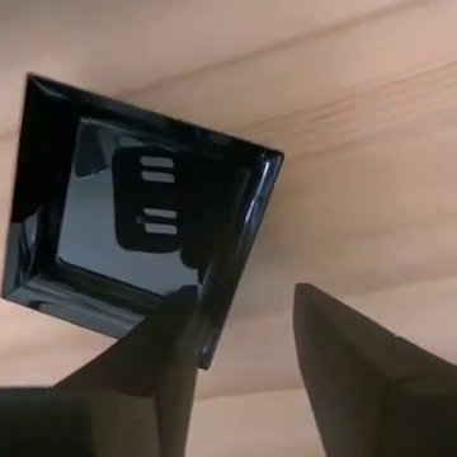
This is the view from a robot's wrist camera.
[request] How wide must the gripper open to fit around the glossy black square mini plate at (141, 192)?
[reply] roughly 0.064 m
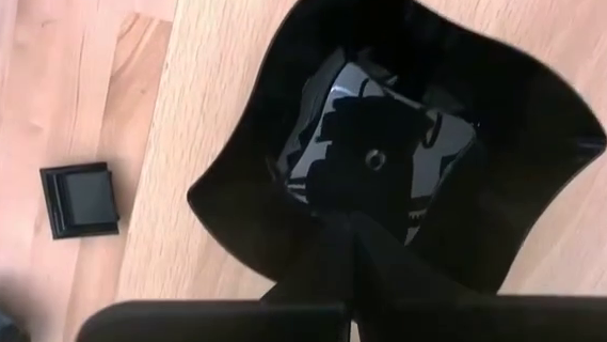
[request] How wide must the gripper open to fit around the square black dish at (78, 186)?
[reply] roughly 0.055 m
